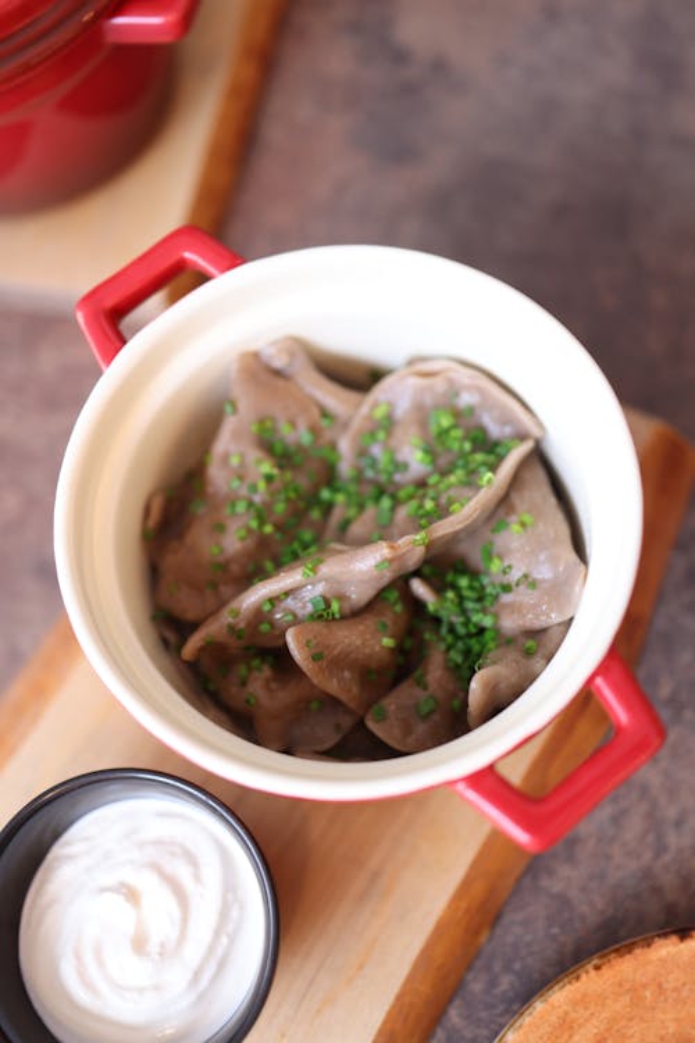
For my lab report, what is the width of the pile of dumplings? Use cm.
roughly 10.1 centimetres
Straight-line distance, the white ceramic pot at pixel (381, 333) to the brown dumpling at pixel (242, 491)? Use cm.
roughly 5.1 centimetres
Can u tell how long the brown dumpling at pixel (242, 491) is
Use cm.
roughly 6.8 centimetres
